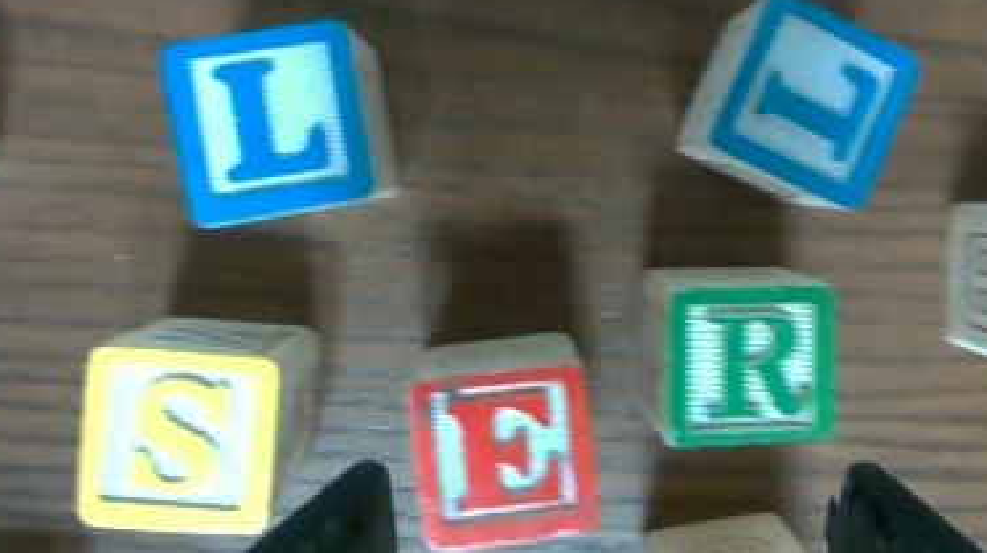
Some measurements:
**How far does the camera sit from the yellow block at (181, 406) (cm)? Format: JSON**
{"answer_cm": 14.0}

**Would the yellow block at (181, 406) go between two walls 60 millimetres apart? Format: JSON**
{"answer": true}

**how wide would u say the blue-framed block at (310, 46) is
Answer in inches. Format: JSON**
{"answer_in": 1.2}

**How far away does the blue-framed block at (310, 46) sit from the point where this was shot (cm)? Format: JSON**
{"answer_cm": 14.0}

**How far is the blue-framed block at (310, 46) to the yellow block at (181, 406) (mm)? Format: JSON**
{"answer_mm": 63}

